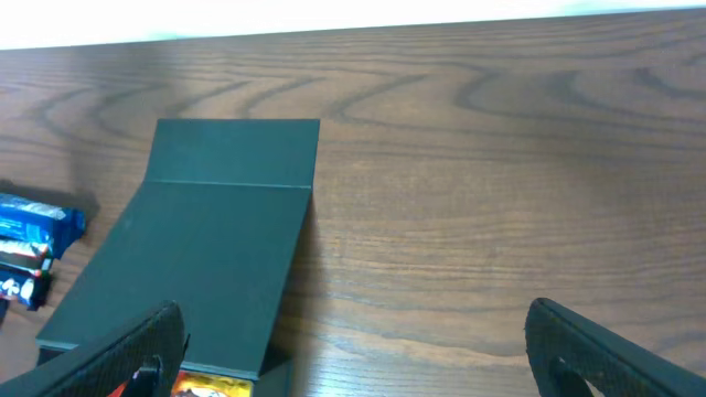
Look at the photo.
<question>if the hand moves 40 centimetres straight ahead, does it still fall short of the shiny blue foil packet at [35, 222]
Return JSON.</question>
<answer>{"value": false}</answer>
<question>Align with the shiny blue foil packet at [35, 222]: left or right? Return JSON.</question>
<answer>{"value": "left"}</answer>
